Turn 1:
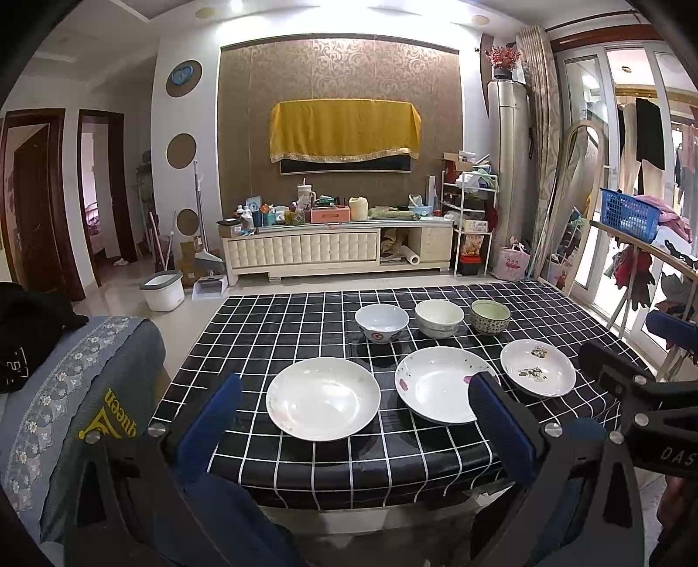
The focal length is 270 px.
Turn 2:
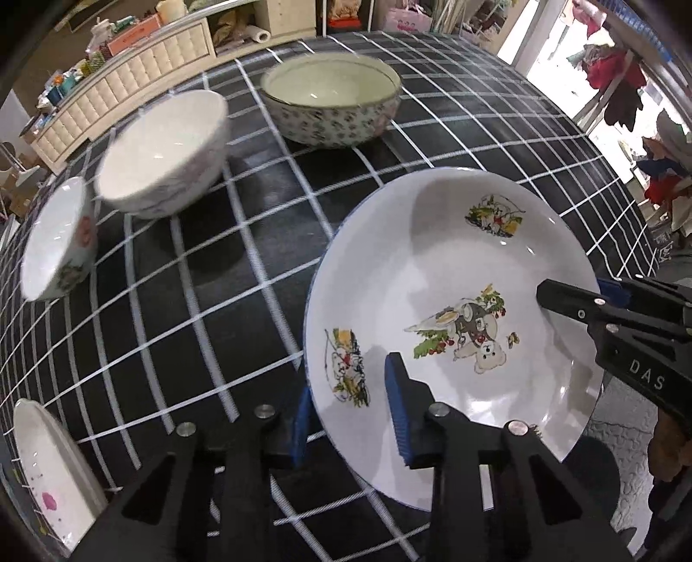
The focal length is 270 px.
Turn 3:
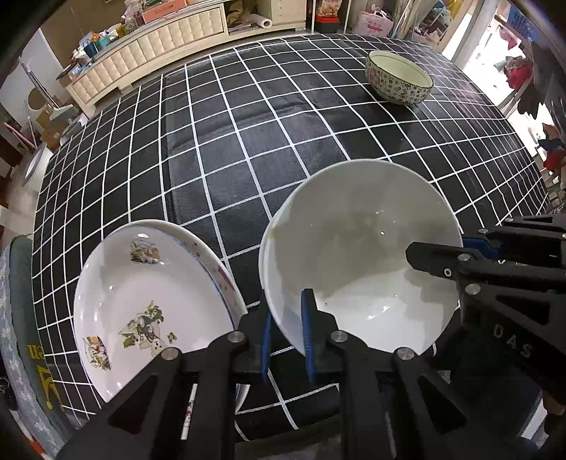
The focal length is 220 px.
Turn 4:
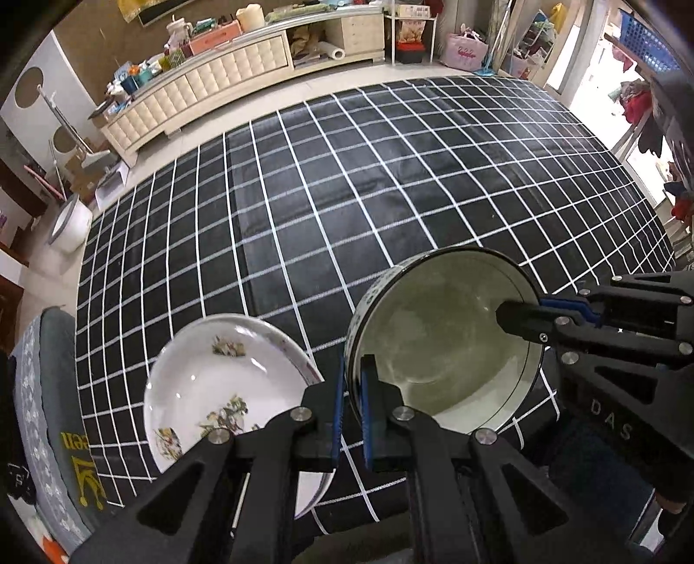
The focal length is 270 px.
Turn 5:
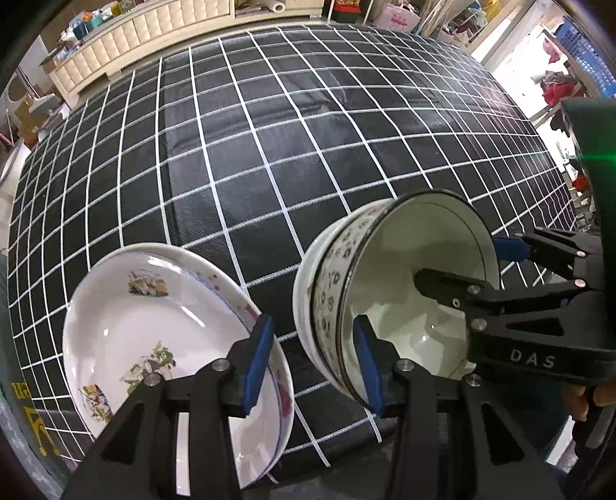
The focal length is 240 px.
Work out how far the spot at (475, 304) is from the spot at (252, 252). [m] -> Just about 0.15 m.
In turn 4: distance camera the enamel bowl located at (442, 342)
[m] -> About 0.15 m.
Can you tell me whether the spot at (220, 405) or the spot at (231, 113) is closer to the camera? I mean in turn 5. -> I'd say the spot at (220, 405).
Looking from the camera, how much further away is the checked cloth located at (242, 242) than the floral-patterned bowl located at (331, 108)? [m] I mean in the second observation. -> Depth difference is 0.03 m.
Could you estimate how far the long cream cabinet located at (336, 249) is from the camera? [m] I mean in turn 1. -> Estimated at 1.89 m.
